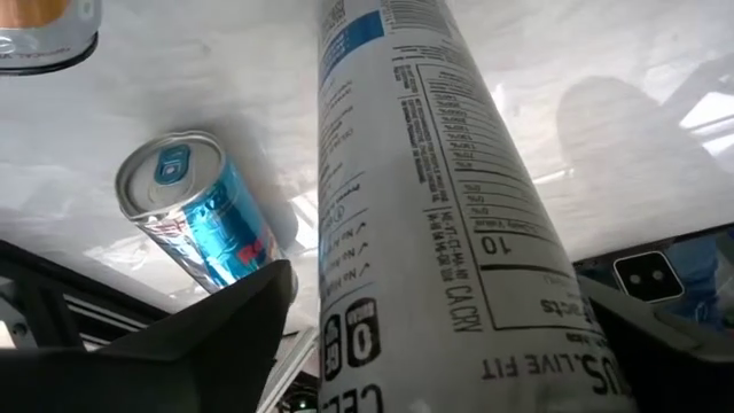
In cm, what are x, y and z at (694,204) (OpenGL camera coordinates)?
(26.4, 0.4, -29.9)

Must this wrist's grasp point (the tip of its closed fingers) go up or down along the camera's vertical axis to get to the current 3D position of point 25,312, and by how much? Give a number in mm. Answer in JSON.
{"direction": "down", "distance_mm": 51}

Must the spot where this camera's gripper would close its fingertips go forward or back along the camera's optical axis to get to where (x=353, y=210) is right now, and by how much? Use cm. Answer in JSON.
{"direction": "back", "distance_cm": 3.0}

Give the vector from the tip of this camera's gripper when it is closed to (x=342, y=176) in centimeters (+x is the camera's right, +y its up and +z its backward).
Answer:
(-1.7, 2.7, 2.2)

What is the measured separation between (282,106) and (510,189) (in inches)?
5.31

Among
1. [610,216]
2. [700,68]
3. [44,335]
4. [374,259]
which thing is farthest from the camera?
[610,216]

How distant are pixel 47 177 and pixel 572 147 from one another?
0.306 m

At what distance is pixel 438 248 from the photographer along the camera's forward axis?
67 millimetres

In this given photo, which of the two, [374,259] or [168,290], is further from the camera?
[168,290]

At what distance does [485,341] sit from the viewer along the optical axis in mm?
57

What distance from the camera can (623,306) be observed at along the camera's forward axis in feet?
0.242

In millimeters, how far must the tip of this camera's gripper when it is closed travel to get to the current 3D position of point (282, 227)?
172

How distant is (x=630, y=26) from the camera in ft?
0.550

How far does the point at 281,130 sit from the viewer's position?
0.195 meters

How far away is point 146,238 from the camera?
0.258 metres

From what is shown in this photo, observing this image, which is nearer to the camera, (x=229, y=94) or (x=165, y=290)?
(x=229, y=94)

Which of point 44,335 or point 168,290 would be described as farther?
point 168,290

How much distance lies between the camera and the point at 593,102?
0.661 ft

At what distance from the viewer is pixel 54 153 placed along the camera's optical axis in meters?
0.190

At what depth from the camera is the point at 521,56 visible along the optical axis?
17.5 cm

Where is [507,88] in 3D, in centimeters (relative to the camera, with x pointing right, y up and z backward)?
(7.0, 6.2, -18.8)

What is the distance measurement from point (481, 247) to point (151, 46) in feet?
0.517

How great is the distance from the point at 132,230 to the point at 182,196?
122 mm

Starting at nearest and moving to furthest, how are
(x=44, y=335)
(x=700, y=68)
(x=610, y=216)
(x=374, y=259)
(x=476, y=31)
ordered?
(x=374, y=259), (x=476, y=31), (x=700, y=68), (x=44, y=335), (x=610, y=216)

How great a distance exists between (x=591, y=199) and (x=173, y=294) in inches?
13.94

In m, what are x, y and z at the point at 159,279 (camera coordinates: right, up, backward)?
(-0.174, -0.057, -0.305)

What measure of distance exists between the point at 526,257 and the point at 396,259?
0.024 m
